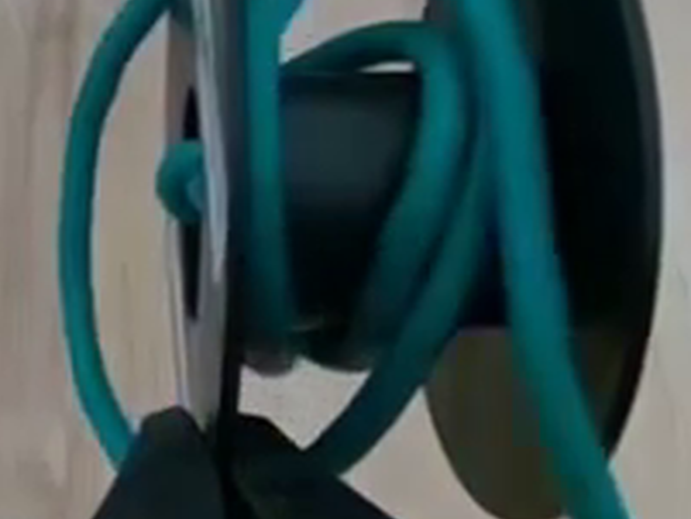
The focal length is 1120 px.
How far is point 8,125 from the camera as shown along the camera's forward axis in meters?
0.263

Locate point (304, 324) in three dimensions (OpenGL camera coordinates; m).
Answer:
(-0.004, -0.006, -0.109)

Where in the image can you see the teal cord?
(87,159)

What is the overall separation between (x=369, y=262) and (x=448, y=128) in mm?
14

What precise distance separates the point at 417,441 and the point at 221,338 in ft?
0.484

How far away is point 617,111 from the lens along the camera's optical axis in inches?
4.12

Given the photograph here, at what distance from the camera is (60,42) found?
280mm

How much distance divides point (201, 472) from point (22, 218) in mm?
176

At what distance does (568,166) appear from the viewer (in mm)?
108

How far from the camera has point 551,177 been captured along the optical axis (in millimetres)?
109

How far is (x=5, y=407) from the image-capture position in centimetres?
22.5

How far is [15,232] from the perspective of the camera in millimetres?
248

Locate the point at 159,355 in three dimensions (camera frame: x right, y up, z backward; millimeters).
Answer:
(-40, -21, -238)

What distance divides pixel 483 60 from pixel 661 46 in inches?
8.78

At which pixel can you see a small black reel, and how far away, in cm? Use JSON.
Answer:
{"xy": [379, 194], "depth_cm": 10.6}

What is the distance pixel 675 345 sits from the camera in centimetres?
26.4
